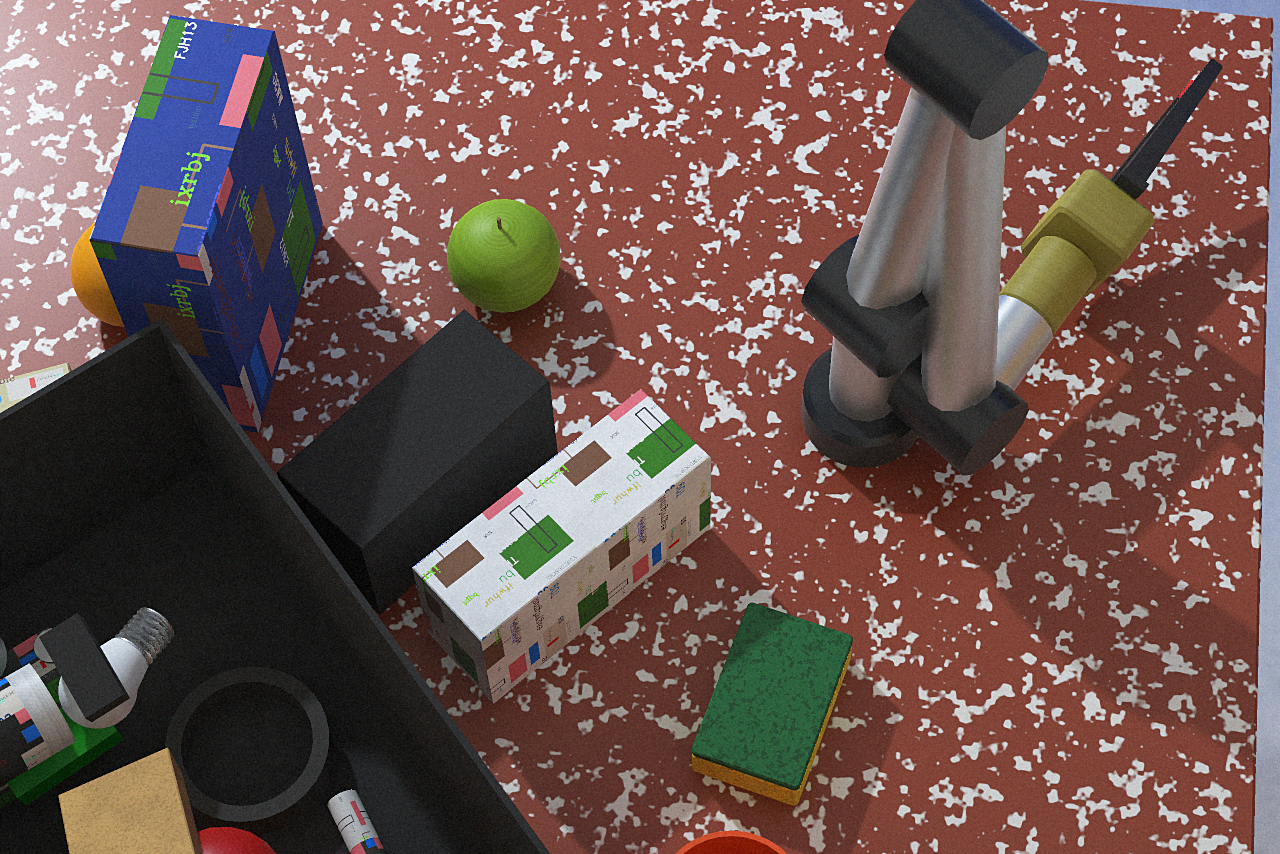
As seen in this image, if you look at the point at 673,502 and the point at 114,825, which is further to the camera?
the point at 673,502

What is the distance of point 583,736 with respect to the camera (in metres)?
1.473

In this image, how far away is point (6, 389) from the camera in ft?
5.115

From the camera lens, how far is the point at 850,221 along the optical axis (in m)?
1.636

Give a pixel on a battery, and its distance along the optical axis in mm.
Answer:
[355,824], 1428 mm

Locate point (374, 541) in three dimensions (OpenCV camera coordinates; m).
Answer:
(-0.152, 0.065, 1.437)

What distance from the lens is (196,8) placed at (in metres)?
1.730

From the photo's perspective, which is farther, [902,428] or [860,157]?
[860,157]

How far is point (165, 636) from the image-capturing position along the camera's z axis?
1.423 metres

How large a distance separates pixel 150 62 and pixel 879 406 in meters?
0.567

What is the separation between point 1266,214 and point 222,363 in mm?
676

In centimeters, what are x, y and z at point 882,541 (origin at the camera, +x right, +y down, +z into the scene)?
(14.7, 7.0, 152.8)

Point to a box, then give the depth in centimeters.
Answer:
(423,455), 145.8 centimeters

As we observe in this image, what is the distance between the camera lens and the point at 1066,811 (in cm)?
144.4

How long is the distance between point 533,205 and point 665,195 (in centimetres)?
8.7

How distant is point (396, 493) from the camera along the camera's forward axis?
4.747 ft

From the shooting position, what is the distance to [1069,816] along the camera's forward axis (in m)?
1.443

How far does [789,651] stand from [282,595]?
309mm

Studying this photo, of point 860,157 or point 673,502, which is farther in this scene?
point 860,157
